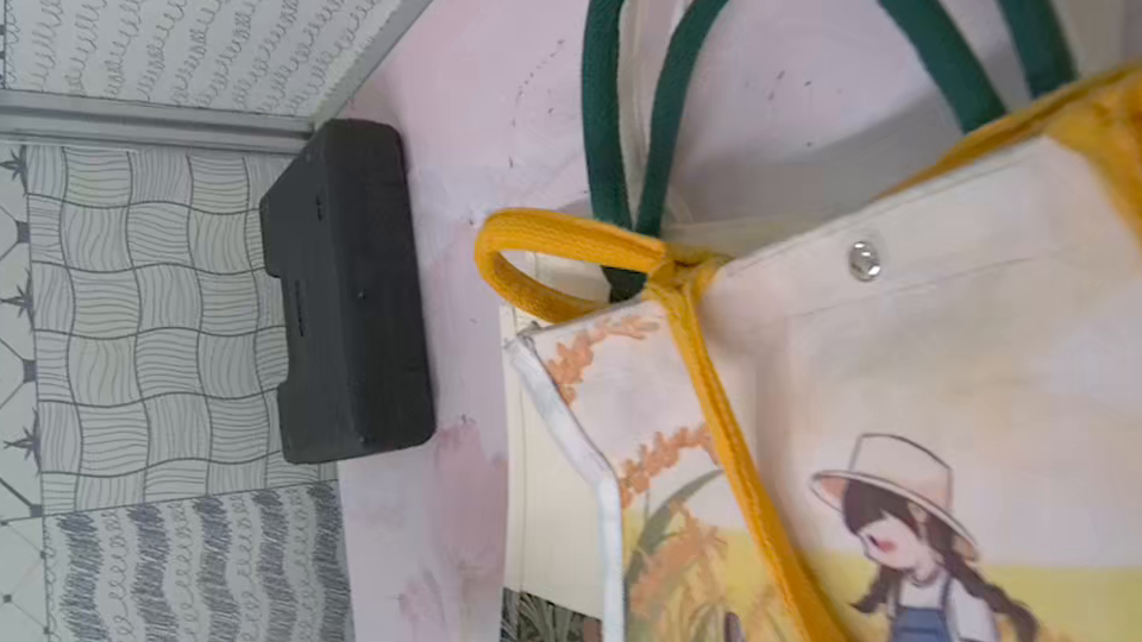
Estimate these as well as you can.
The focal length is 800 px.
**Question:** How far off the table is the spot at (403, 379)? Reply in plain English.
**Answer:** Its height is 2.6 cm.

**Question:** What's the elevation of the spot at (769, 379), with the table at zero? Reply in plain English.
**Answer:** Its height is 4.2 cm.

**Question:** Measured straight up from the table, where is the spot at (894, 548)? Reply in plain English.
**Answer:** It's 4.6 cm up.

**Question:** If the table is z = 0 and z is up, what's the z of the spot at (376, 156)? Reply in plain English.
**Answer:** Its height is 2.8 cm.

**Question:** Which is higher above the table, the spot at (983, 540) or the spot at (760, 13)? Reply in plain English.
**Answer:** It's the spot at (983, 540).

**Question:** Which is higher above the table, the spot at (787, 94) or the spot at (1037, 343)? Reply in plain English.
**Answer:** The spot at (1037, 343) is higher.

